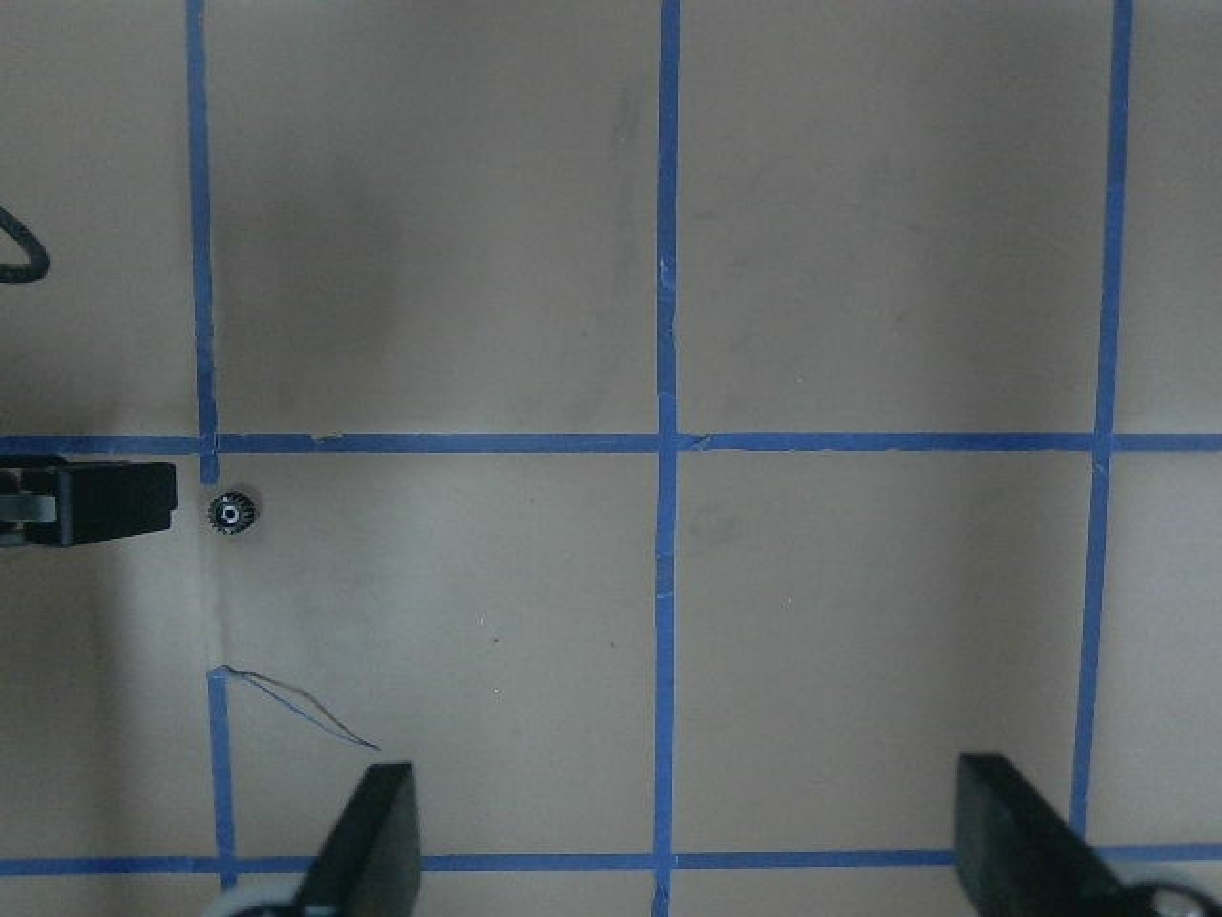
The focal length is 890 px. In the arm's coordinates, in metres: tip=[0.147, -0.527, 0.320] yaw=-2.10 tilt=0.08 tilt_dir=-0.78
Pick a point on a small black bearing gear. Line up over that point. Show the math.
Small black bearing gear: at (231, 514)
Going straight down, the gripper lands at: (628, 542)
Gap right in the image ≈ -0.212 m
Gap up in the image ≈ 0.022 m
Image right, in the arm's axes = (cos(yaw), sin(yaw)) = (cos(-2.10), sin(-2.10)) = (-0.505, -0.863)
Image up, in the arm's axes = (-sin(yaw), cos(yaw)) = (0.863, -0.505)
Move = gap right * image right + gap up * image up = -0.212 * (-0.505, -0.863) + 0.022 * (0.863, -0.505) = (0.126, 0.172) m
New position = tip + move = (0.147, -0.527) + (0.126, 0.172) = (0.273, -0.355) m
Length of the move = sqrt(0.126^2 + 0.172^2) = 0.213 m
Lined up to begin with (within 0.02 m)? 0.213 >= 0.02, so no
